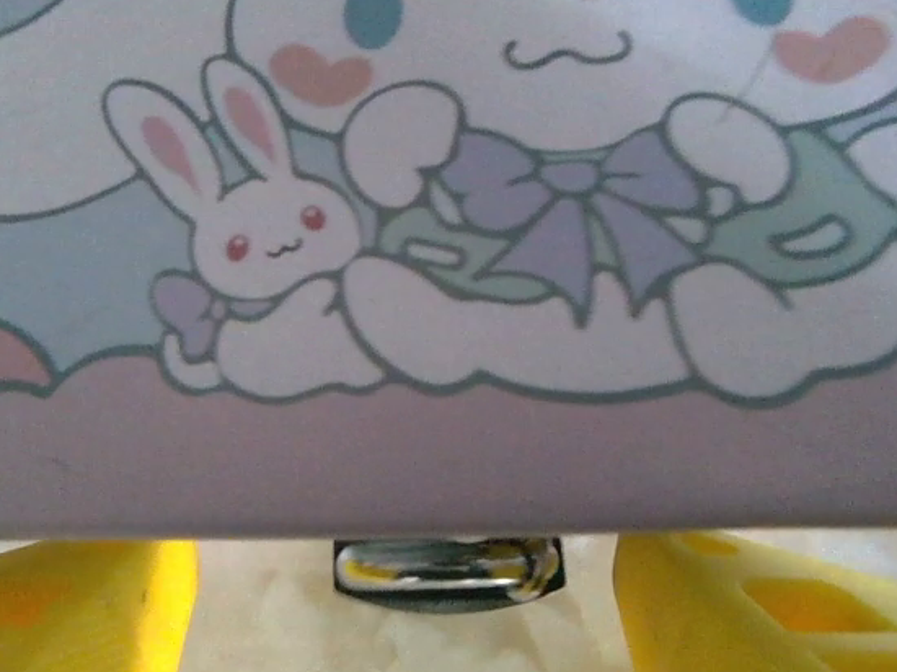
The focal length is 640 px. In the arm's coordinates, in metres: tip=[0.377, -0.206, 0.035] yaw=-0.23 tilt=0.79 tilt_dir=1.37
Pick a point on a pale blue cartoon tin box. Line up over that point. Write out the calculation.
Pale blue cartoon tin box: pixel (411, 240)
Where the gripper would land: (405, 544)
Error right in the picture: about 0.002 m
Error up in the picture: about 0.023 m
Picture right, in the arm's axes = (cos(yaw), sin(yaw)) = (cos(-0.23), sin(-0.23)) = (0.974, -0.228)
Picture up, in the arm's axes = (-sin(yaw), cos(yaw)) = (0.228, 0.974)
Move = error right * picture right + error up * picture up = 0.002 * (0.974, -0.228) + 0.023 * (0.228, 0.974) = (0.007, 0.022) m
New position = tip + move = (0.377, -0.206) + (0.007, 0.022) = (0.384, -0.184) m
Distance to move = sqrt(0.007^2 + 0.022^2) = 0.023 m
Already lined up (within 0.02 m)? 0.023 >= 0.02, so no
